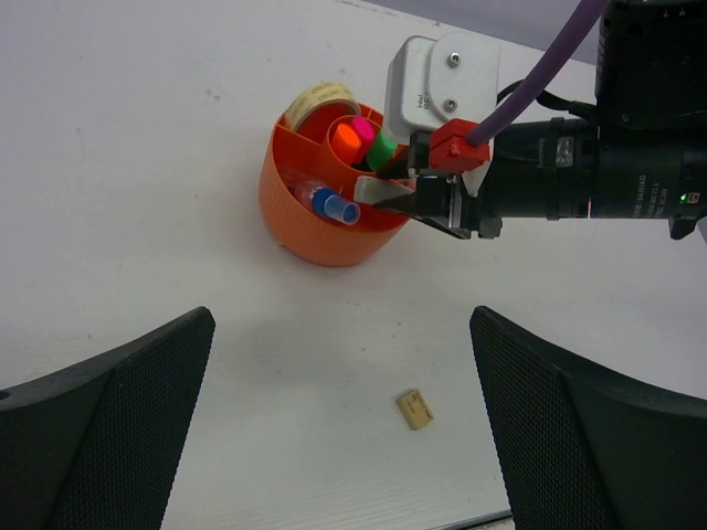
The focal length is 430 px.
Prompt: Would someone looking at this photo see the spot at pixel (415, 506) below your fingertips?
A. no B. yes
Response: B. yes

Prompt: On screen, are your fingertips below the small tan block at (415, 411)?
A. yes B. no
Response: B. no

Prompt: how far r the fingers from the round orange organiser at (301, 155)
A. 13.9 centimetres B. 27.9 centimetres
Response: B. 27.9 centimetres

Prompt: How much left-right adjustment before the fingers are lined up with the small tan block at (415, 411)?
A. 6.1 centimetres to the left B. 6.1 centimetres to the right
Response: B. 6.1 centimetres to the right

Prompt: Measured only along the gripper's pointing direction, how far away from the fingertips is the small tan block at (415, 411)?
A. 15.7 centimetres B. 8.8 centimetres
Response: B. 8.8 centimetres

